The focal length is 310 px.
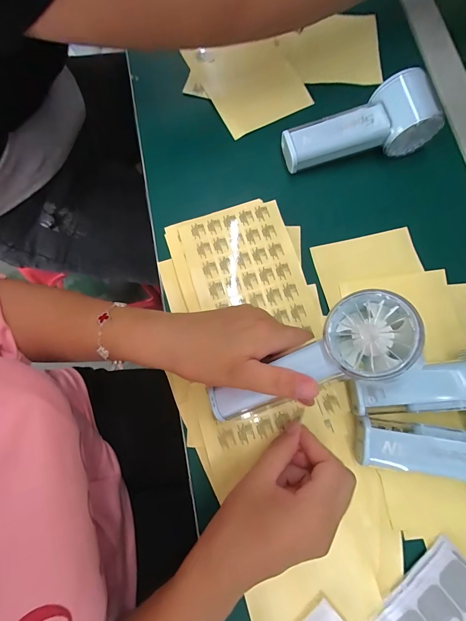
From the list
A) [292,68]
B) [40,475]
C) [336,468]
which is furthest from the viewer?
[292,68]

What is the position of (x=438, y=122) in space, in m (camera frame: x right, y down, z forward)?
(0.199, -0.182, 0.302)

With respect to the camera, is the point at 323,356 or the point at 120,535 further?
the point at 120,535

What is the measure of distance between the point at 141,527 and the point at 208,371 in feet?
1.106

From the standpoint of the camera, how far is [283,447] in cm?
24.1

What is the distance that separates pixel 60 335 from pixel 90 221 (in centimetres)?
28.7

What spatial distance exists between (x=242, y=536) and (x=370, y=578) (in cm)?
13.6

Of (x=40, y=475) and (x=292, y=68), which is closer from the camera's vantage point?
(x=40, y=475)

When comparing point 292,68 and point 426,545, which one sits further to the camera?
point 292,68

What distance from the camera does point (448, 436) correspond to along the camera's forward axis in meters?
0.252

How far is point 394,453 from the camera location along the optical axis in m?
0.249

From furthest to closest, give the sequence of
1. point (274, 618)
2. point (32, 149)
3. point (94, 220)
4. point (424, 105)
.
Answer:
point (94, 220) → point (32, 149) → point (424, 105) → point (274, 618)

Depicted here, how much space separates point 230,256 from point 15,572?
0.870 feet

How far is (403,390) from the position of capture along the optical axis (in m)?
0.255

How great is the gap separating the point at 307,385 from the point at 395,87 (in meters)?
0.305

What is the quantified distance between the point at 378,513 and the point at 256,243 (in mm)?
265

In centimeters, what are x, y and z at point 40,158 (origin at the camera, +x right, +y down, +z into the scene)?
(-27.4, -21.7, 44.4)

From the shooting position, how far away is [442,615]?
246 millimetres

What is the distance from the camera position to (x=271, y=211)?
0.319m

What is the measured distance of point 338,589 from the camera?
0.252m

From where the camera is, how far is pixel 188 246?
0.312 metres

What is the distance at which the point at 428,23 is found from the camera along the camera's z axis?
381 millimetres

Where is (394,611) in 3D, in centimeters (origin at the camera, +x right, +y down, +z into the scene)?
(12.7, 23.6, 24.5)
